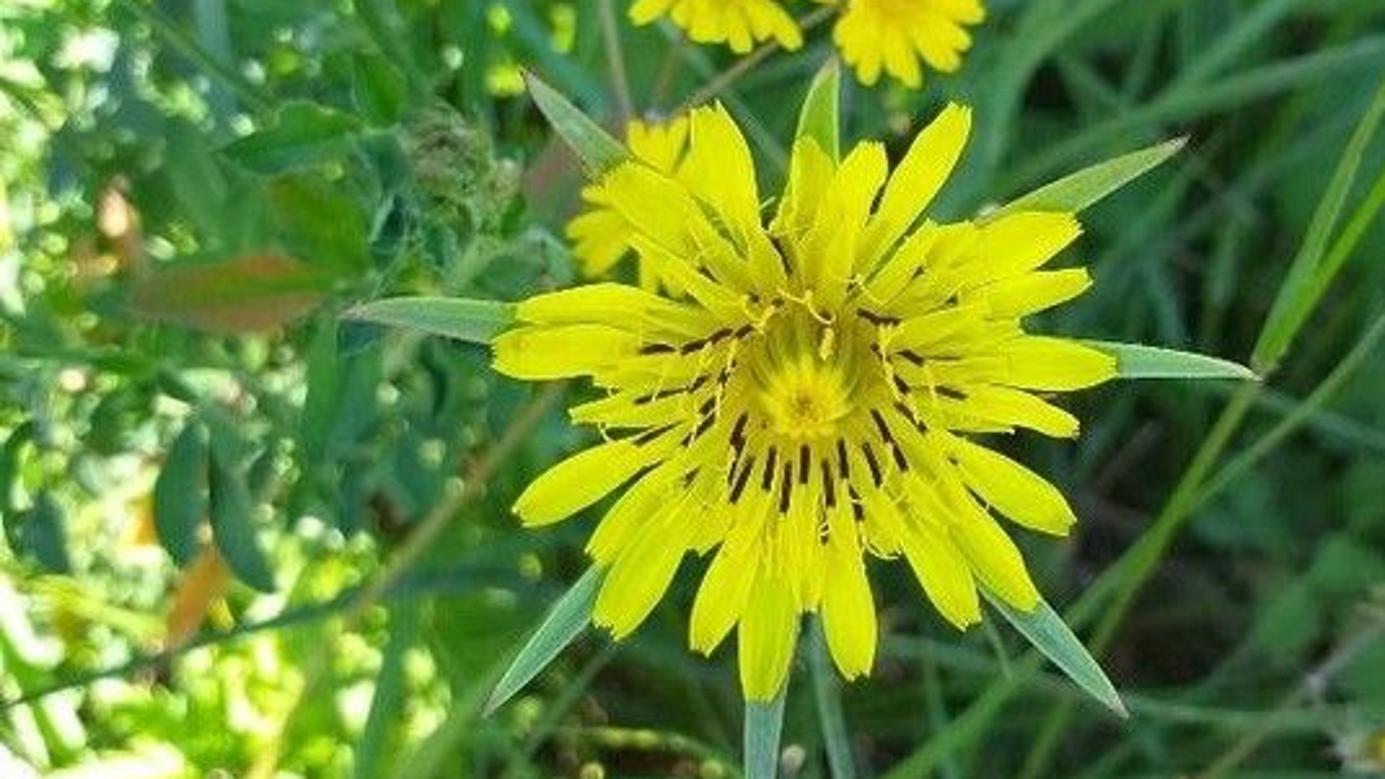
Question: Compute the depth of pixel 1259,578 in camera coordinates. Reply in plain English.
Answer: The depth is 41.2 cm.

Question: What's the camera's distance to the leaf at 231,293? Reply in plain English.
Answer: The depth is 30.9 cm.

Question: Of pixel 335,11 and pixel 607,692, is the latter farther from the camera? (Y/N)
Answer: Y

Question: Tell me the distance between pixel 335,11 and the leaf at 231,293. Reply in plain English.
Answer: My estimate is 3.8 cm.

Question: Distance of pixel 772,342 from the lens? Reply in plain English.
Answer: Close to 26.6 cm.

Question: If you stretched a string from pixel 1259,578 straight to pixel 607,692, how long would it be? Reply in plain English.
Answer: That's roughly 9.7 cm.

